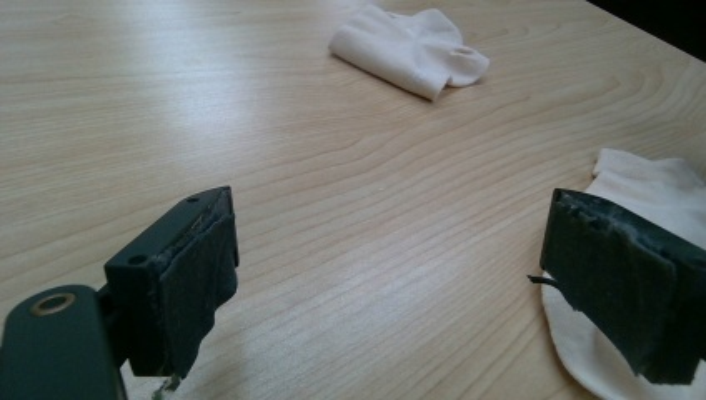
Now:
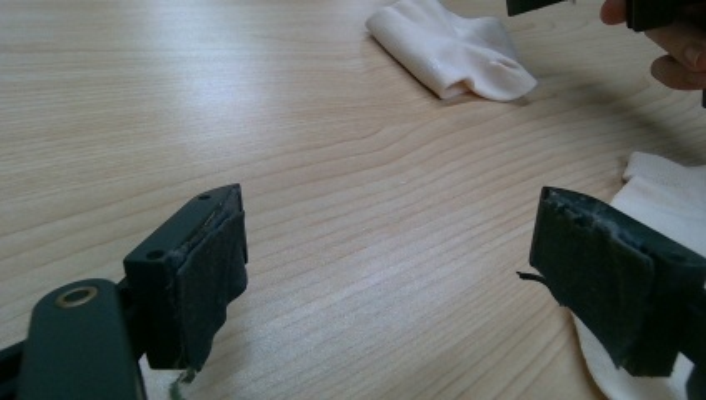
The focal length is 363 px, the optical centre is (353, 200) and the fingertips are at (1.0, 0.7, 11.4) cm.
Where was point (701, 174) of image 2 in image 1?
[666, 167]
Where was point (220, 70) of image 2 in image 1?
[205, 91]
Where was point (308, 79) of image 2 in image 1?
[289, 95]
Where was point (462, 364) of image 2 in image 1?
[439, 355]
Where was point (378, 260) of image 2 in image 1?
[360, 263]
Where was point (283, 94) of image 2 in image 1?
[266, 110]
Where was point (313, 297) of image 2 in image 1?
[299, 300]
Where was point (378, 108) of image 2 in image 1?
[357, 120]
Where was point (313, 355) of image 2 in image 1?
[300, 354]
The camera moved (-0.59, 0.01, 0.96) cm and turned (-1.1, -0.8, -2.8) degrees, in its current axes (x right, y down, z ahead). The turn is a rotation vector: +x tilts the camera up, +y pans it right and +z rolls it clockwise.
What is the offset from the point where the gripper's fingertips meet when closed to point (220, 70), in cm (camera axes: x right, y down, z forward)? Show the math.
Match in image 1: (205, 91)
Lens distortion: small
Without the rotation = (205, 91) rotated by (1.1, 0.8, 2.8) degrees = (216, 77)
Shift in y = 77 - 70 = 7 px, too small to triangulate
Depth ≈ 18.4 cm
Right of the camera = (x - centre x) · depth / focal length = (220 - 353) · 18.4 / 363 = -6.7 cm
Down from the camera = (y - centre y) · depth / focal length = (70 - 200) · 18.4 / 363 = -6.6 cm
Offset = (right, down, depth) - fingertips = (-6.7, -6.6, 18.4) - (1.0, 0.7, 11.4) = (-7.7, -7.3, 7.0) cm
Would the fingertips close on that exact spot? no
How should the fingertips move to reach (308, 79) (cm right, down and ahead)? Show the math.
Match in image 1: (289, 95)
Lens distortion: small
Without the rotation = (289, 95) rotated by (1.1, 0.8, 2.8) degrees = (299, 85)
Shift in x = 299 - 308 = -9 px, too small to triangulate
Depth ≈ 19.7 cm
Right of the camera = (x - centre x) · depth / focal length = (308 - 353) · 19.7 / 363 = -2.4 cm
Down from the camera = (y - centre y) · depth / focal length = (79 - 200) · 19.7 / 363 = -6.6 cm
Offset = (right, down, depth) - fingertips = (-2.4, -6.6, 19.7) - (1.0, 0.7, 11.4) = (-3.4, -7.3, 8.3) cm
Would the fingertips close on that exact spot? no
